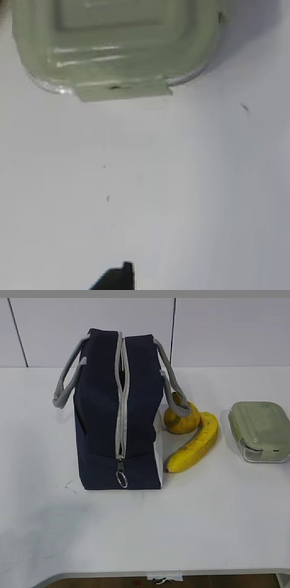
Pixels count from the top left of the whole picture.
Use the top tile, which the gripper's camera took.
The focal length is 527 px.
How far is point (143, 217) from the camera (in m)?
0.305
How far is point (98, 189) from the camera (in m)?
0.309
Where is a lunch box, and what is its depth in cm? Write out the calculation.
Position in the image: (118, 15)
Edges: (12, 26), (222, 26)
Apparent size = 222 - 12 = 210 px
Actual size ≈ 10.3 cm
Distance = focal length * actual size / apparent size = 527 * 10.3 / 210 = 25.8 cm
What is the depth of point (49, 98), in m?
0.317
